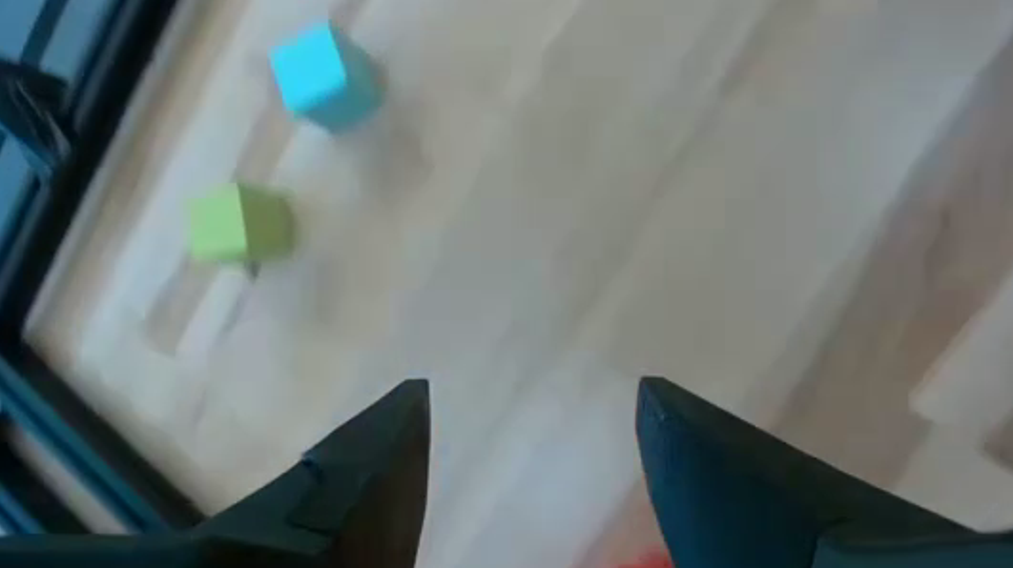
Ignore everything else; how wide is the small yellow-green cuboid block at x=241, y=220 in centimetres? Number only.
4.3
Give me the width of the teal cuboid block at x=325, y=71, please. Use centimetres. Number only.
3.9
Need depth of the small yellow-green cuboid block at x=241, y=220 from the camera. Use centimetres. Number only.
25.9
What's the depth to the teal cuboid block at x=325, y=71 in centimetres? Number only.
24.6
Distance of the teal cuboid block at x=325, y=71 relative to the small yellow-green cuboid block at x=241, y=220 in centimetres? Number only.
7.0
